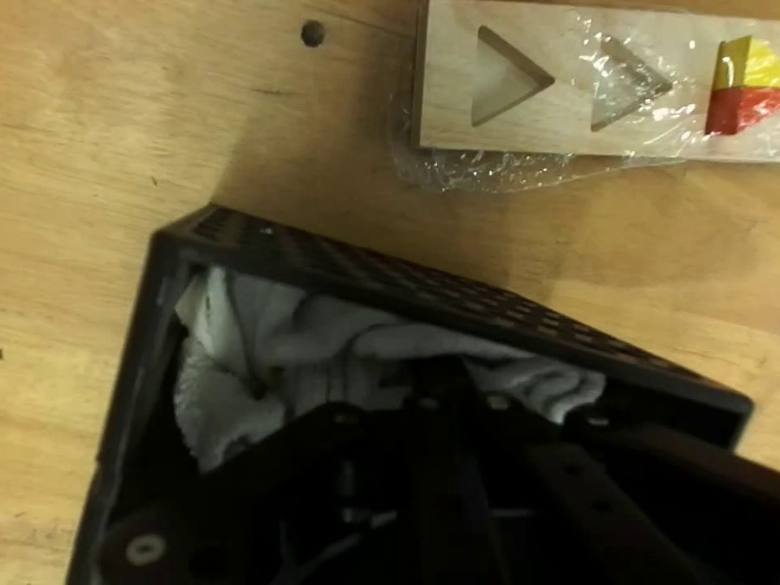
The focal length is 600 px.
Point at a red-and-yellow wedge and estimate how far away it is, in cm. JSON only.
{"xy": [754, 88], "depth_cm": 22.2}
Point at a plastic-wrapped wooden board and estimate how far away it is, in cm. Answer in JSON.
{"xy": [575, 126], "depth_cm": 23.0}
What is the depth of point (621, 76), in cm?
22.8
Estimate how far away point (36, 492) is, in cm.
25.7
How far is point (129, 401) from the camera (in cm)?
11.5
